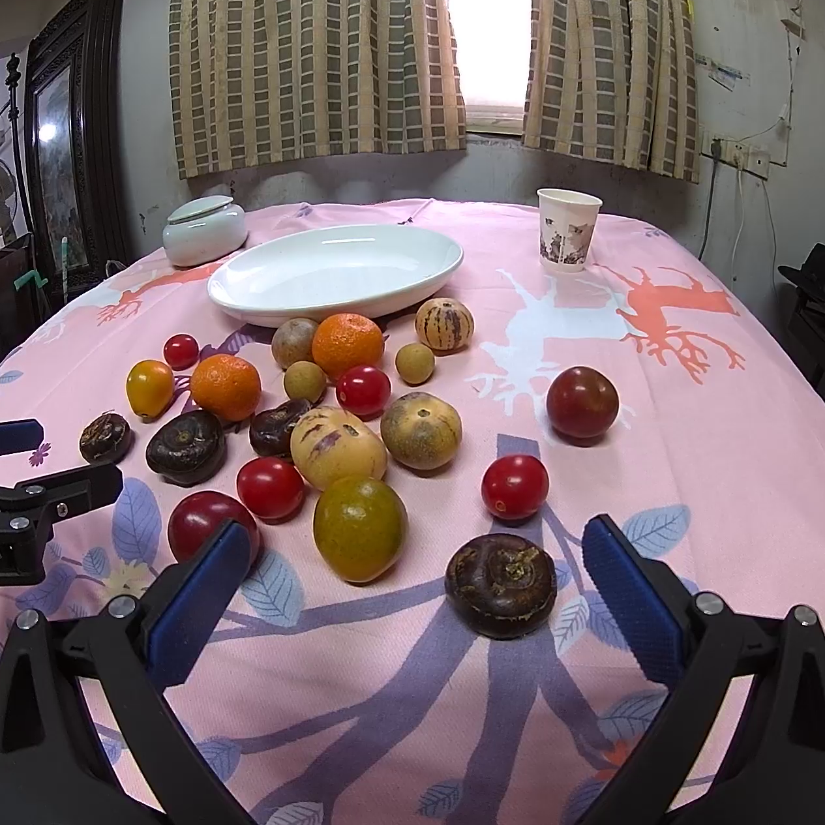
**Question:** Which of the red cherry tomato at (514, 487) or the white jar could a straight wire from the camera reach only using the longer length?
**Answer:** the white jar

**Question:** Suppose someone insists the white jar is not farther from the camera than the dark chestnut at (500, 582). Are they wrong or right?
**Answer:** wrong

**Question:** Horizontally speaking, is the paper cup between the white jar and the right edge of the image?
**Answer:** yes

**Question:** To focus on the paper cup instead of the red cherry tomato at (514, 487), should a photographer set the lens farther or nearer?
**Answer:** farther

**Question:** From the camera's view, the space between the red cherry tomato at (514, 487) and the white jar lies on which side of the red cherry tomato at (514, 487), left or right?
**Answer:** left

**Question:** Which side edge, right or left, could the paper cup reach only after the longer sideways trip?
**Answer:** left

